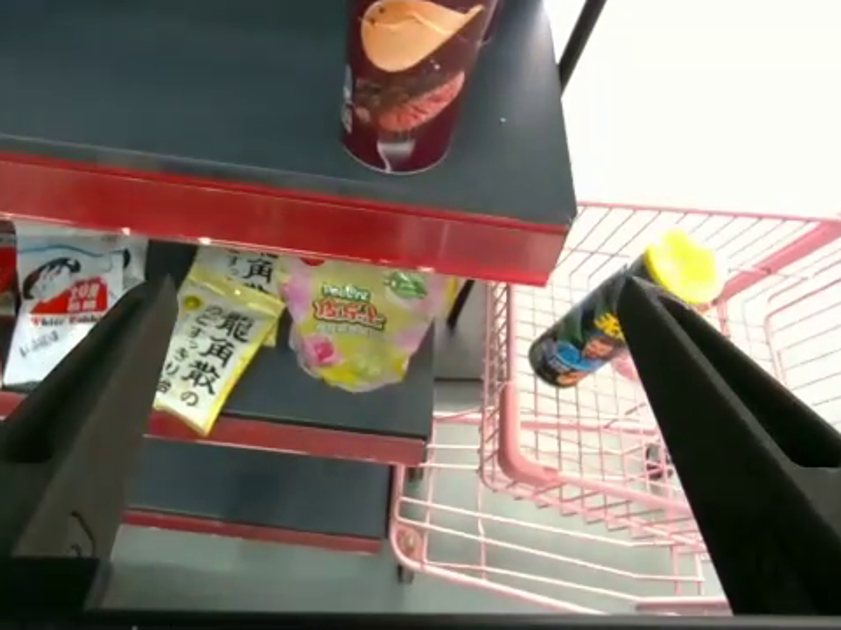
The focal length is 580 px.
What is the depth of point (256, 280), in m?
0.743
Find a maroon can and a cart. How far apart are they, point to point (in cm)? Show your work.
Maroon can: pixel (412, 35), depth ≈ 24.7 cm
Cart: pixel (568, 534), depth ≈ 113.6 cm
Difference across the image ≈ 68.6 cm
Depth difference = 113.6 - 24.7 = 88.9 cm
Straight-line distance = √(difference across the image² + depth difference²) = √(68.6² + 88.9²) = 112.3 cm
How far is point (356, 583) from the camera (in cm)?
106.7
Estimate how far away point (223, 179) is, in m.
0.315
